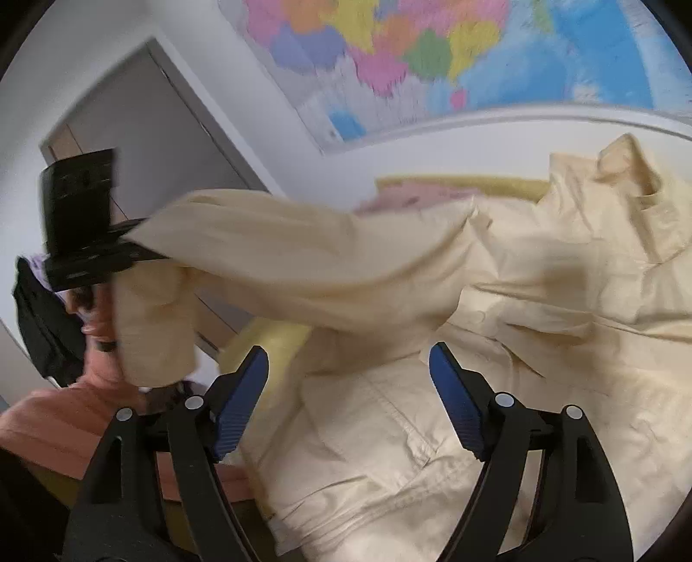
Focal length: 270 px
The camera is separated from the spot at (521,181) by 294 millimeters.
The camera is separated from the spot at (476,91) by 244 millimeters.
The camera is separated from the spot at (369,90) by 379 millimeters.
The camera is separated from the spot at (213,343) by 1446 millimeters.
The camera is separated from the spot at (259,146) by 1033 millimeters.
The camera is separated from the spot at (251,94) by 680 millimeters.
Relative to the camera, the spot at (396,158) sits at a depth of 490 millimeters.
The spot at (521,181) lies at a distance from the spot at (213,343) of about 1638 millimeters.
